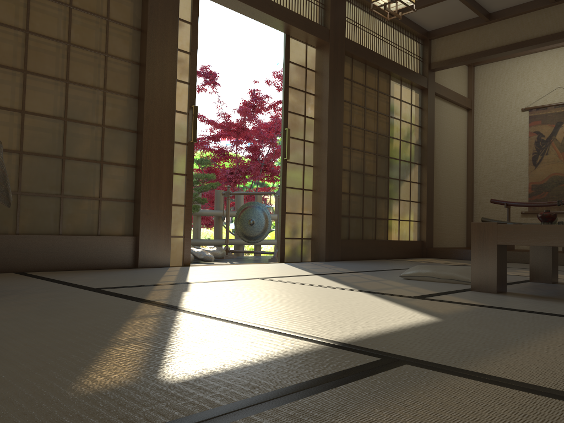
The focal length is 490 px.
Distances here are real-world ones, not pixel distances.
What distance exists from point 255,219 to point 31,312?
529cm

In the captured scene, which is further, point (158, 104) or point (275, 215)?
point (275, 215)

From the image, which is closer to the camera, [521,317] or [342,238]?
[521,317]

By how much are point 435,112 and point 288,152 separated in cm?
297

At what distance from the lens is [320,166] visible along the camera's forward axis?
4975mm

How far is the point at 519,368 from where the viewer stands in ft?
3.34

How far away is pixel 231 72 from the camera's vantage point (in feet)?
37.7

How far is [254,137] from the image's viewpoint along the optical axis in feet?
32.4

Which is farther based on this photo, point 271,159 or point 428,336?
point 271,159

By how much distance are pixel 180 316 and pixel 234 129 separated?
7.49 m

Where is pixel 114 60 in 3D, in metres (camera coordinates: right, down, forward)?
(-1.17, -1.06, 3.42)

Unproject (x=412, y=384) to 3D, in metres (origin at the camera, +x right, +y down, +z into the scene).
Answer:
(0.24, 0.31, 0.89)

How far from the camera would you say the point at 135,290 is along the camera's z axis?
84.7 inches

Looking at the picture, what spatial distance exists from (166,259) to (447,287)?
199cm

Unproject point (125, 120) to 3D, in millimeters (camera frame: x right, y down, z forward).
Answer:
(-1113, -644, 3470)

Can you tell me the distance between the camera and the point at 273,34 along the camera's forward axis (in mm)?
11927

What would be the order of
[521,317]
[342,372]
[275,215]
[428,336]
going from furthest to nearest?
[275,215] → [521,317] → [428,336] → [342,372]

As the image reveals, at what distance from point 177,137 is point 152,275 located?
1.42m

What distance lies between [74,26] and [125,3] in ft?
1.50

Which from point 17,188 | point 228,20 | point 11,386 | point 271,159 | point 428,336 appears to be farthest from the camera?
point 228,20

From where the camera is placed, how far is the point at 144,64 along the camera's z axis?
3509 millimetres

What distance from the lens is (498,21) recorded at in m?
5.89

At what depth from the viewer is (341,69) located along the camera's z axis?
16.8 ft
